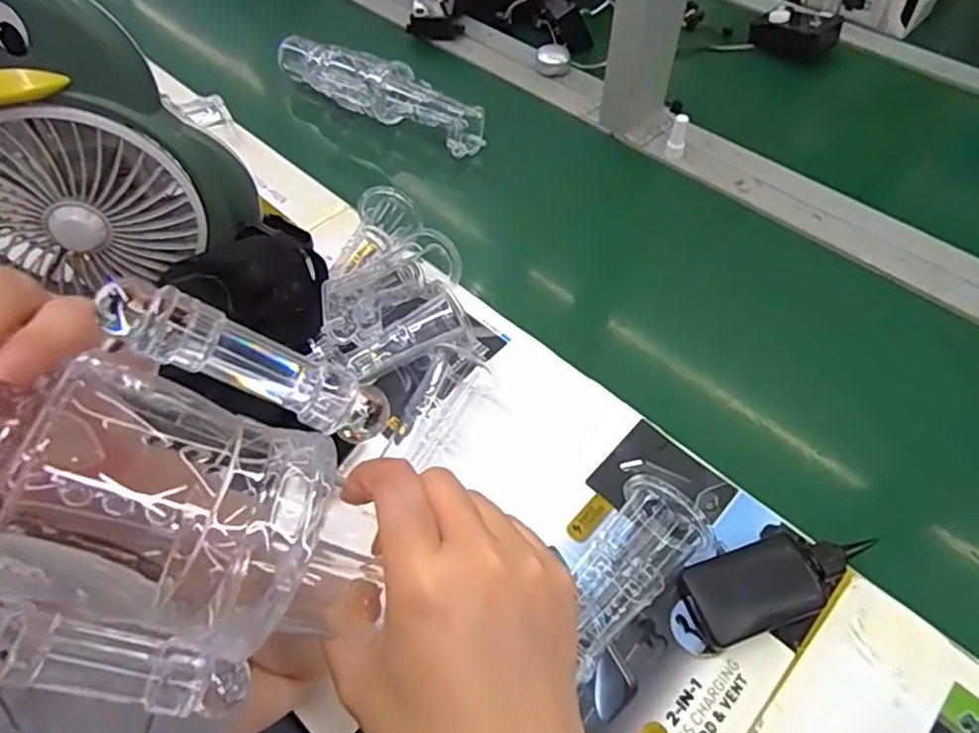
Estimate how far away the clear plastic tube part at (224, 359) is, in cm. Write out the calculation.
Edges: (96, 293), (384, 428)
Physical span ~ 10.2 cm
Span in the image = sqrt((384 - 96)**2 + (428 - 293)**2) = 318 px
Focal length ~ 640 px
Distance from the camera = focal length * physical span / span in the image = 640 * 10.2 / 318 = 20.5 cm
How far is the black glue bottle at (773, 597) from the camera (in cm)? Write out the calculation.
Edges: (671, 615), (877, 541)
Physical span ~ 15.5 cm
Span in the image = sqrt((877 - 671)**2 + (615 - 541)**2) = 219 px
Distance from the camera = focal length * physical span / span in the image = 640 * 15.5 / 219 = 45.3 cm
